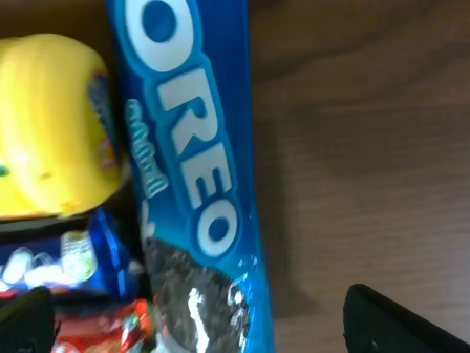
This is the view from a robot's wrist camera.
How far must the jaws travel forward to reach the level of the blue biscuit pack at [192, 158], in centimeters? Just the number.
2.5
